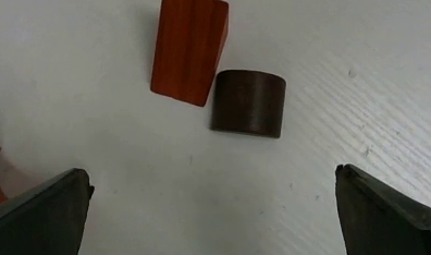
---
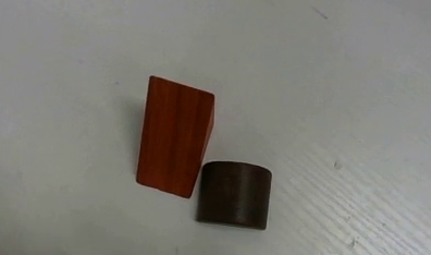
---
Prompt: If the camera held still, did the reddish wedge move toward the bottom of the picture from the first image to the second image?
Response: Yes

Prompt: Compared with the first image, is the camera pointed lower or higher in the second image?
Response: Higher

